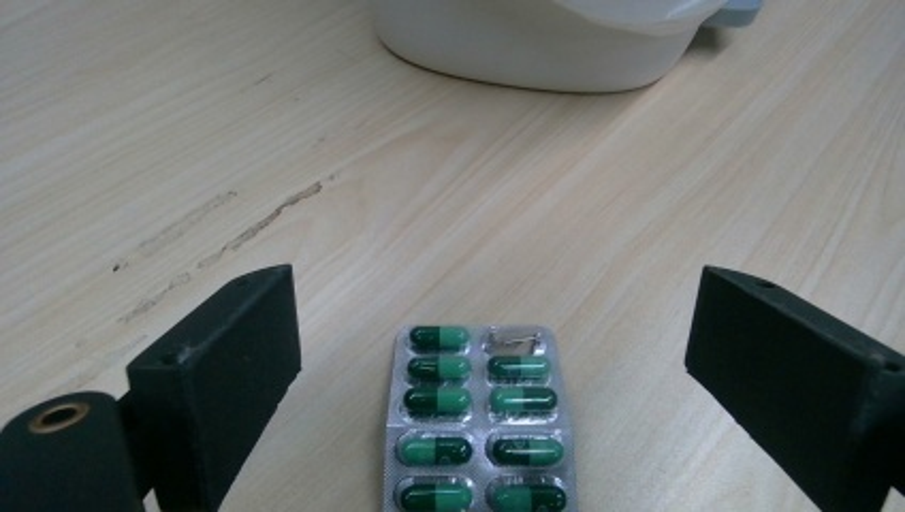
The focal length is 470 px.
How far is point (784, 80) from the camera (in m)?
0.255
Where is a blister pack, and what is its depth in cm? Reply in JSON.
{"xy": [479, 453], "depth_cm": 14.1}
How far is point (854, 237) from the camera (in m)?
0.199
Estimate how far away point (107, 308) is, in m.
0.175
